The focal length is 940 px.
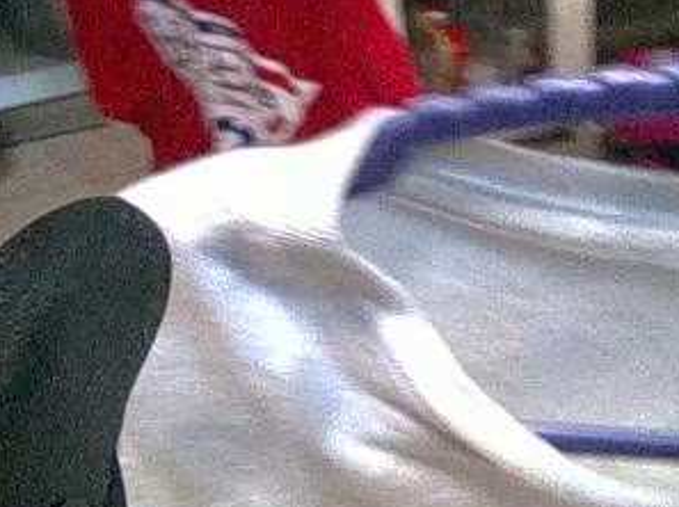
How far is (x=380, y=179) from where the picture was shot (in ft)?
0.65

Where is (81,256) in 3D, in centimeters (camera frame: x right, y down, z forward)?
(-2.3, 0.0, 8.4)

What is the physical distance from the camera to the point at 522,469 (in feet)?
0.64

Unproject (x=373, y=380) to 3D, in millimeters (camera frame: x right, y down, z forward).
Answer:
(7, 26, 197)

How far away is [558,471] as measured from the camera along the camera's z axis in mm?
197

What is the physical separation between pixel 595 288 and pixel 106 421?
0.512ft

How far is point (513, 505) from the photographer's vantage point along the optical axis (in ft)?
0.68

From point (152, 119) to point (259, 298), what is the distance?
23.00 inches

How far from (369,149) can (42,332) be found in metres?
0.13

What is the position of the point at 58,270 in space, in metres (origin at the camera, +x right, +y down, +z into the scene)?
(-0.024, 0.001, 0.080)

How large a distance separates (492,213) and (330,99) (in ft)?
1.33

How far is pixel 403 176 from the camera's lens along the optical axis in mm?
207

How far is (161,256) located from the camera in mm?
99

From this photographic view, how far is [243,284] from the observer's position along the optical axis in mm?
190

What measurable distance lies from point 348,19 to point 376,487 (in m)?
0.40

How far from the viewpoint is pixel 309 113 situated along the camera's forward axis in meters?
0.63

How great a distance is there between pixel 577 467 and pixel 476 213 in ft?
0.20

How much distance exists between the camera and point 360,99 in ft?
1.94
